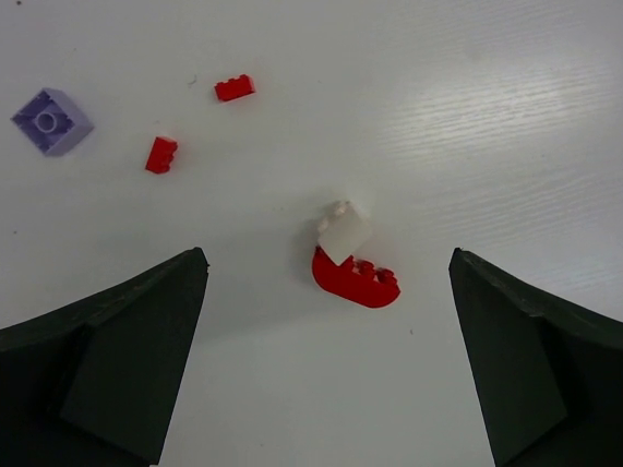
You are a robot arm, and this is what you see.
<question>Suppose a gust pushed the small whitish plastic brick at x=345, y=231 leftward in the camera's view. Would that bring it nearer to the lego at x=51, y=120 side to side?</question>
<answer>Yes</answer>
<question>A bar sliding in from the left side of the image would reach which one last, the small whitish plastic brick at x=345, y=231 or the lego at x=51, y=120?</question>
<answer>The small whitish plastic brick</answer>
